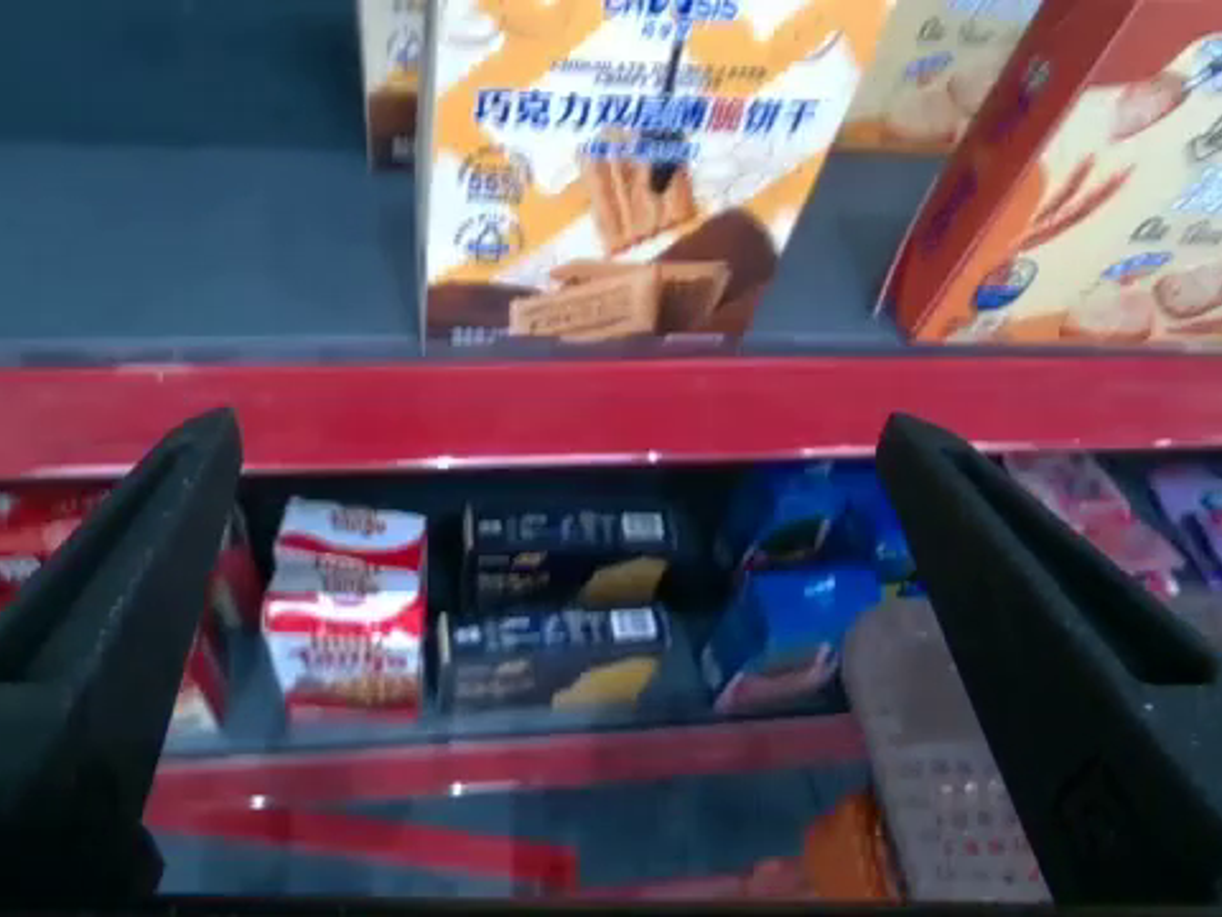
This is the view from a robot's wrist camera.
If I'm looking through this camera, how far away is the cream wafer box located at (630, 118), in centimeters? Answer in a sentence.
The cream wafer box located at (630, 118) is at a depth of 22.5 cm.
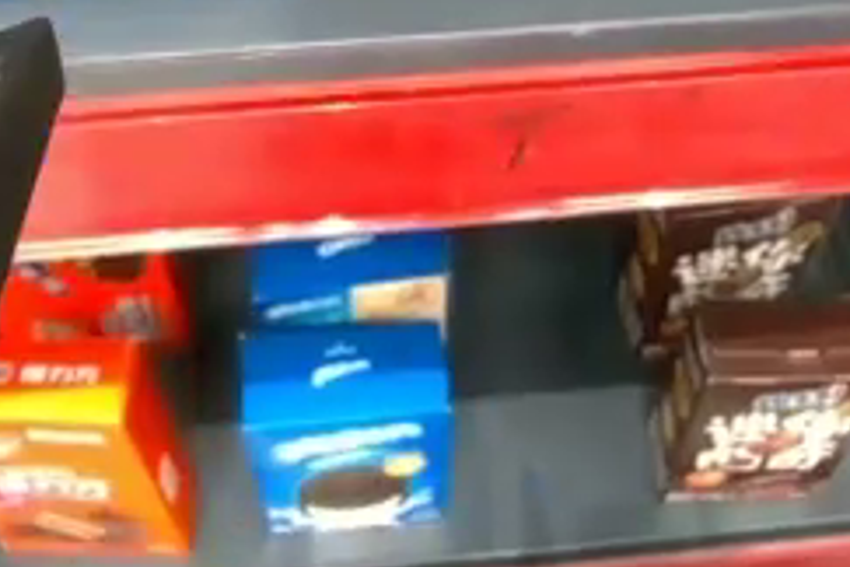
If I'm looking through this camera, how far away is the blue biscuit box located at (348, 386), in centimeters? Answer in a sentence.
The blue biscuit box located at (348, 386) is at a depth of 55.4 cm.
